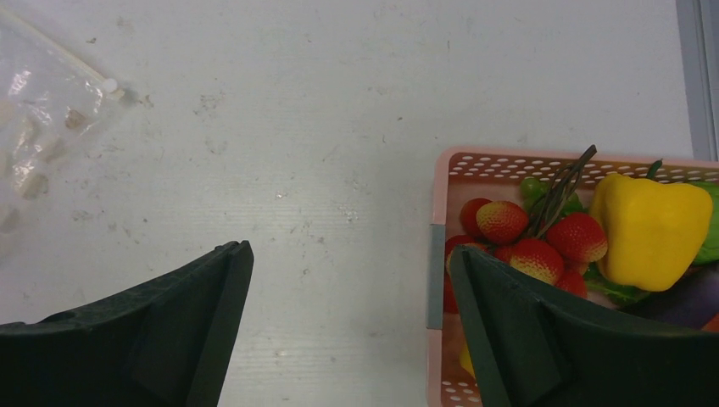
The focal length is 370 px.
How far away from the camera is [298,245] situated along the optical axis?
1.206ft

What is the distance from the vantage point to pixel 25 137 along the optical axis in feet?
1.255

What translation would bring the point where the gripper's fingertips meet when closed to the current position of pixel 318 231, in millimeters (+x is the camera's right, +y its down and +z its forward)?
(-35, 11, 220)

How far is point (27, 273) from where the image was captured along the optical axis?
0.362 metres

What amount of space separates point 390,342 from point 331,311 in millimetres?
64

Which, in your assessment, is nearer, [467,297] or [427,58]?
[467,297]

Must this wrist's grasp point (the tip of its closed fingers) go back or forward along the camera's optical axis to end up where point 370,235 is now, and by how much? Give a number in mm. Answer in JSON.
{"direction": "forward", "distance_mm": 220}

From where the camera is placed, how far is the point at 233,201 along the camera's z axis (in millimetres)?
374

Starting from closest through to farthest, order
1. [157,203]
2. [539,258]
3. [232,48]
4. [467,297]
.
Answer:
1. [467,297]
2. [539,258]
3. [157,203]
4. [232,48]

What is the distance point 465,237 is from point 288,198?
0.177m

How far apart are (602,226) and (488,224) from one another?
91mm

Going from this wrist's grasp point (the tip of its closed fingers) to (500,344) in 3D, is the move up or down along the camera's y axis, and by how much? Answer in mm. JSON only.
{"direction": "down", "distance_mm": 20}

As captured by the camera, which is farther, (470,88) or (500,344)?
(470,88)

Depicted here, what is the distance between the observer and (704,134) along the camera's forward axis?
0.390m

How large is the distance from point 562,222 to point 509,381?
0.727 ft

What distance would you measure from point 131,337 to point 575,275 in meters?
0.292

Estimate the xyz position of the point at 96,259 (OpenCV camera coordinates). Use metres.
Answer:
(-0.261, 0.056, 0.364)

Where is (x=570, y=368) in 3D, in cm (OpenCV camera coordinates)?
(4.0, 3.1, 6.8)

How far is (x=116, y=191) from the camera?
37.5 centimetres

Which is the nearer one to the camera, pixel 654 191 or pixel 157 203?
pixel 654 191

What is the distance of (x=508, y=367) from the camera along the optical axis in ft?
0.309

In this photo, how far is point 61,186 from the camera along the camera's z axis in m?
0.375

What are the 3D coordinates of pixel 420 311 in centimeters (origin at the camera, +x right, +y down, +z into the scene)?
(6.3, 10.6, 35.9)

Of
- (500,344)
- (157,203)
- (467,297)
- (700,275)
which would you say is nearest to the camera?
(500,344)

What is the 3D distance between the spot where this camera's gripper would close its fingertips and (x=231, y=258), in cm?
4.7

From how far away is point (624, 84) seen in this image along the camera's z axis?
39.4 centimetres

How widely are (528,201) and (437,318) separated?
15.6cm
